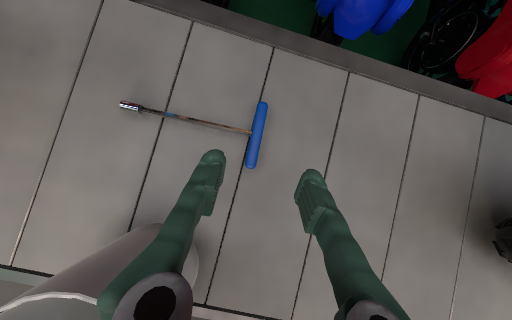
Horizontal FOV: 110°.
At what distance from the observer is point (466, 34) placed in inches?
22.89

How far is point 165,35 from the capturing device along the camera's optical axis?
1.037 feet

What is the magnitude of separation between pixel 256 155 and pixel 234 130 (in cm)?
5.7

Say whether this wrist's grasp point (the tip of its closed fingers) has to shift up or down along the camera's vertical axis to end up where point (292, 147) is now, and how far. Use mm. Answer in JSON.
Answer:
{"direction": "up", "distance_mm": 36}

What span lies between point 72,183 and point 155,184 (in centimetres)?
12.8

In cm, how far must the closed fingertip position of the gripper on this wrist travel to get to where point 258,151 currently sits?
17.5

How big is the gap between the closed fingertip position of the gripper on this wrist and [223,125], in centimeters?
19.4

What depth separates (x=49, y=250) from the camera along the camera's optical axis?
28.3 cm

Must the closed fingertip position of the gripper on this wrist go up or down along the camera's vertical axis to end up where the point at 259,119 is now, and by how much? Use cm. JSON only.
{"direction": "up", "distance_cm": 8.2}

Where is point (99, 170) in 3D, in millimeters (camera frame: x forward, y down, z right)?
(295, 17, -257)

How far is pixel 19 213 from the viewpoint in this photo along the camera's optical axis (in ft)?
0.922

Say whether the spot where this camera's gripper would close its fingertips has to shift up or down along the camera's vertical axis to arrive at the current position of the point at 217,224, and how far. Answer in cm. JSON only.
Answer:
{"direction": "down", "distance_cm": 9.8}

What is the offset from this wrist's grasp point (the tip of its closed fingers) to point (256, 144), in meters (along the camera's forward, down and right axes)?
(0.169, -0.039, -0.003)

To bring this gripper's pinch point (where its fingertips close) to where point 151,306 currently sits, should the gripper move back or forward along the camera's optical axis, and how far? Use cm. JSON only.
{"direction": "back", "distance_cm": 9.0}

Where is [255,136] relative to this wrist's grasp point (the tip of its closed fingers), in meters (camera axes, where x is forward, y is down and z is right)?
(0.170, -0.053, -0.005)

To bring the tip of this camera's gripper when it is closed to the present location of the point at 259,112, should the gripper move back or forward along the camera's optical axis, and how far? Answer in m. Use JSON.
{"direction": "forward", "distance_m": 0.172}

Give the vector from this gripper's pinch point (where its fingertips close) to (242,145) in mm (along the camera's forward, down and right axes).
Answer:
(185, -39, -28)

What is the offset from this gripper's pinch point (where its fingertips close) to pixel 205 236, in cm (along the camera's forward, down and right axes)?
(17.1, 11.7, -9.0)

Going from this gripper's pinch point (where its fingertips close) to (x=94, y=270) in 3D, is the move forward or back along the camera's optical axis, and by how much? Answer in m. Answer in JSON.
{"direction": "forward", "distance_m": 0.026}

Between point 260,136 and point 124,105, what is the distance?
223 mm
